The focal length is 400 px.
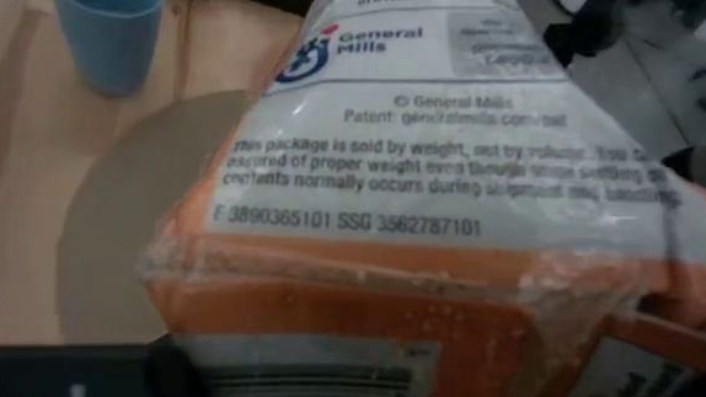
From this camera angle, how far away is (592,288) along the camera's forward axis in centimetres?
4.7

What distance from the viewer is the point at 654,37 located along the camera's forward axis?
154.52 inches

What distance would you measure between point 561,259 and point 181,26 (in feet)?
1.629

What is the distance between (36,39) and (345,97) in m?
0.436

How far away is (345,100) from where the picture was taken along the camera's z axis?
64mm

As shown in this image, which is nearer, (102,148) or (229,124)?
(102,148)

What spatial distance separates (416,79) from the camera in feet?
0.216

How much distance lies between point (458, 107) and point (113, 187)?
34.2cm

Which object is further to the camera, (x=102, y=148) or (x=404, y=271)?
(x=102, y=148)

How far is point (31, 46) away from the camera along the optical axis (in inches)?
13.97

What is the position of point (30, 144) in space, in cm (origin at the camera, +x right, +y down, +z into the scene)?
(-26.2, -4.4, 31.4)

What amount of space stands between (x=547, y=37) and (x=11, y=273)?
0.780m

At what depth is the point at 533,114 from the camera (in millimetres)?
61

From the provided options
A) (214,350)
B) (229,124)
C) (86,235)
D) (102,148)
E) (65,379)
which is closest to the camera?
(65,379)

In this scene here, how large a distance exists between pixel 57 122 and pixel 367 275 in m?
0.387

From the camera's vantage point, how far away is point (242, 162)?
2.32 inches

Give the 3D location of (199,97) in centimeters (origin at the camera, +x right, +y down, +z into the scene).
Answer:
(-15.9, -10.4, 40.9)

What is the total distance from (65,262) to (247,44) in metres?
0.313

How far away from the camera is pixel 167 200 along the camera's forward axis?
13.46 inches

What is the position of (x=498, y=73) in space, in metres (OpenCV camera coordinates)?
(0.024, -0.021, 0.066)

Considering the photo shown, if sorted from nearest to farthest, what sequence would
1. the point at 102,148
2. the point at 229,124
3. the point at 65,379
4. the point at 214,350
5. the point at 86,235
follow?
the point at 65,379
the point at 214,350
the point at 86,235
the point at 102,148
the point at 229,124

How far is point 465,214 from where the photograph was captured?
0.171 feet

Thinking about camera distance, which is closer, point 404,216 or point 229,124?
point 404,216
